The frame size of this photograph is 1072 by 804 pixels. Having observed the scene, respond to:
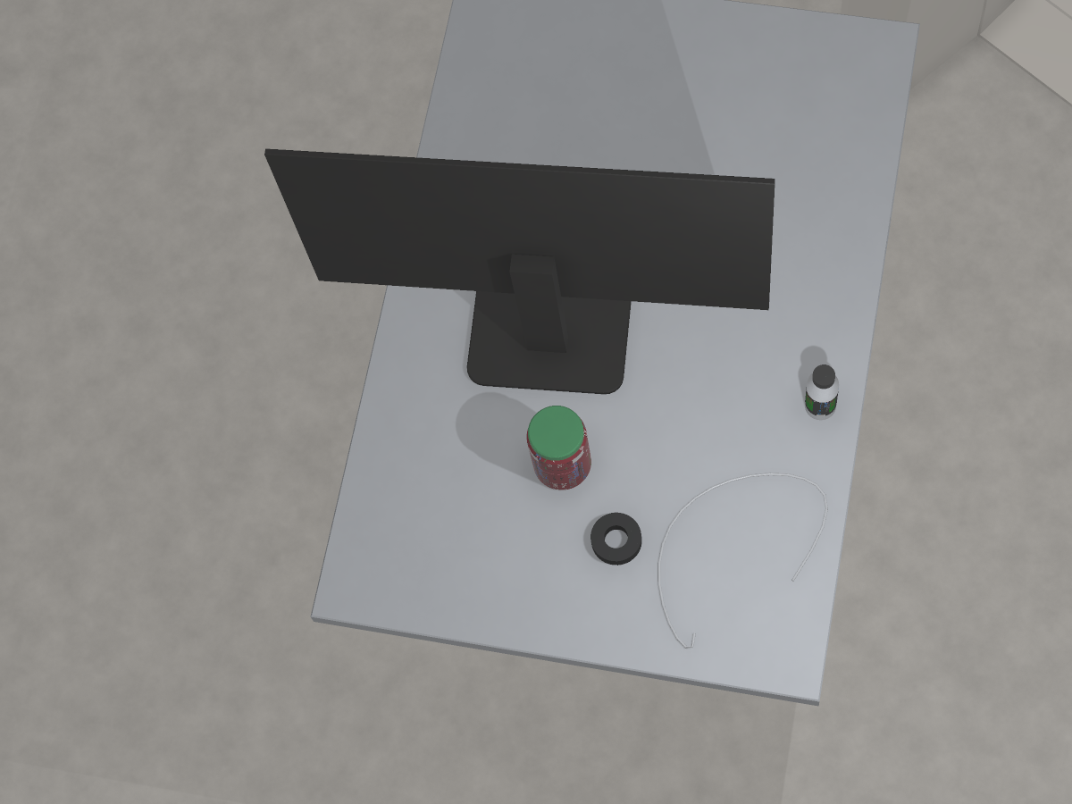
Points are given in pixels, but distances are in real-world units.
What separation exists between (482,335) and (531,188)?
47.7 cm

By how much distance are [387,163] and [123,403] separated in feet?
4.997

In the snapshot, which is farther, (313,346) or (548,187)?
(313,346)

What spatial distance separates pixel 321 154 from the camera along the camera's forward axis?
261.6 cm

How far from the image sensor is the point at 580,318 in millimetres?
3072

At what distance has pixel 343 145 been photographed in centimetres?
414.0

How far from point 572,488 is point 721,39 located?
2.381 ft

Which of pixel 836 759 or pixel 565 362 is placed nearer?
pixel 565 362

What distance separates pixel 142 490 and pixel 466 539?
3.696 feet

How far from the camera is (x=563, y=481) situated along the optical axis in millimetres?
2957

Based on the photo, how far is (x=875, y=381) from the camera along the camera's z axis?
3.888m

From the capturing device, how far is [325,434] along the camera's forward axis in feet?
12.917

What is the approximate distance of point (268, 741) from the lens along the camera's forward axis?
374.8 centimetres

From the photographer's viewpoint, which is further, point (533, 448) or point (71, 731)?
point (71, 731)

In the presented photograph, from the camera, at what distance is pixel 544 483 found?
298.9cm

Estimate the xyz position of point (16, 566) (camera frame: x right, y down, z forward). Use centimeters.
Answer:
(-92.4, 29.3, 389.6)

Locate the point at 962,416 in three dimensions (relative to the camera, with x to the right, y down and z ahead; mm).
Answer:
(750, 26, 3852)

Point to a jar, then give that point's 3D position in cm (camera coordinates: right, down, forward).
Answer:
[558, 448], at (3.0, 6.0, 287.6)
